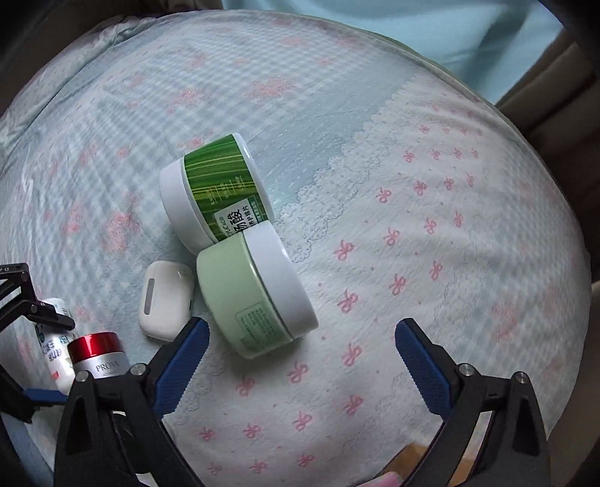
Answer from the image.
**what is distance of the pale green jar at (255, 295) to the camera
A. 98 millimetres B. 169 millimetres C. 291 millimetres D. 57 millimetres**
A.

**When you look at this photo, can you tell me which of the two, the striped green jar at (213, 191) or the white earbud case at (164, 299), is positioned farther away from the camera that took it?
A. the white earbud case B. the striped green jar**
A.

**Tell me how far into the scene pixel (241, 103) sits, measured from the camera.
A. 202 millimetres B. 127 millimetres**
A.

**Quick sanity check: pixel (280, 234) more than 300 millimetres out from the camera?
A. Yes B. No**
B.

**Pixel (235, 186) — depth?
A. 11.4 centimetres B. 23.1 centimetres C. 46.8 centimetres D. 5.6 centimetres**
A.

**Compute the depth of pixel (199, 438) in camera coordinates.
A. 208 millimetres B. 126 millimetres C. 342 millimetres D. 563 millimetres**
B.

